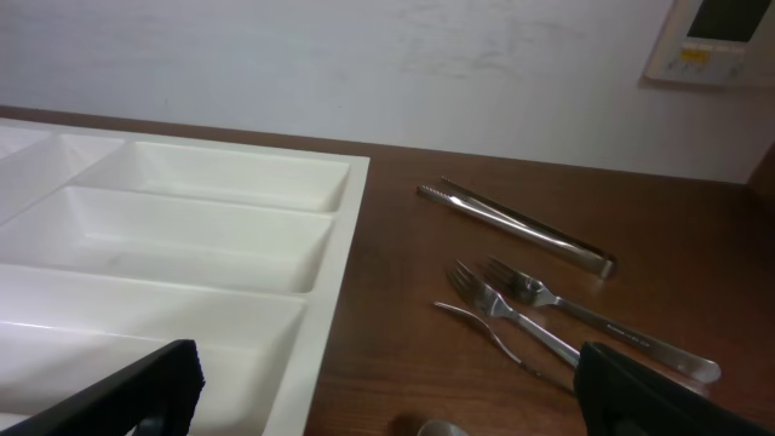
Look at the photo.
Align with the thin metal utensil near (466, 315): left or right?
Going by the photo, right.
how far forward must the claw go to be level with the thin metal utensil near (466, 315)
Still 7.4 inches.
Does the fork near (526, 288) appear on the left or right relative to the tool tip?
The fork near (526, 288)? right.
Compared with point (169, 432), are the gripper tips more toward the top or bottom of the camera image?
The gripper tips are closer to the top edge than point (169, 432).
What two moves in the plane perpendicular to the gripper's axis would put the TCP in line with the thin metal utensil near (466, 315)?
Go 2.6 inches right and 5.4 inches down.
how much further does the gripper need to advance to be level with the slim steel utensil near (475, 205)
14.1 inches.
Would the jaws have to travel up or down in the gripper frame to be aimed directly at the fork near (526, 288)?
For pointing at the fork near (526, 288), the required vertical shift in the gripper frame is down.
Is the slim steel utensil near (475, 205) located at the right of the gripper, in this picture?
Yes
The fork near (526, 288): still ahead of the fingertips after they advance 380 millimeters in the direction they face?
No
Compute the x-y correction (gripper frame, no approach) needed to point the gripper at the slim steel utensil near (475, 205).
It's 4.1 inches right and 4.3 inches down in the gripper's frame.
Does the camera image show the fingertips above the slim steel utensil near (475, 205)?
No.
